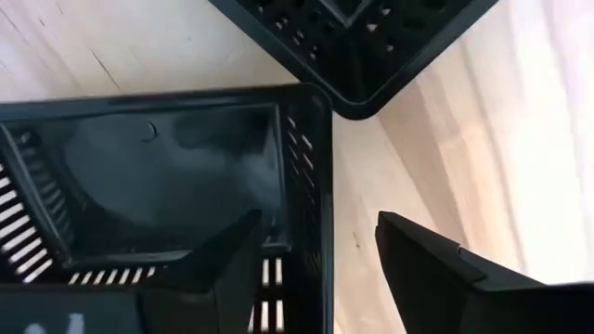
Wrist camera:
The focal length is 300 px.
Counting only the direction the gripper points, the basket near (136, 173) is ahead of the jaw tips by 43mm.
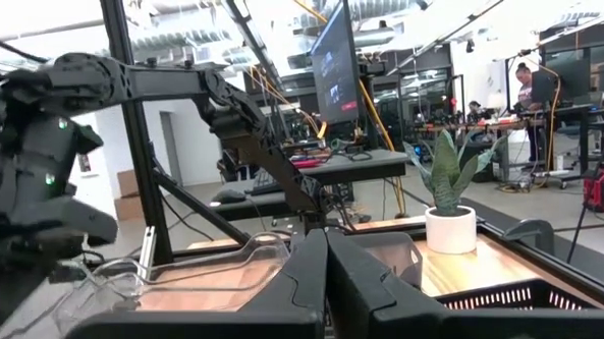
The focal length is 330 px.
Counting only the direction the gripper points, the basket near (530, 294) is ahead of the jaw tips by 246mm.
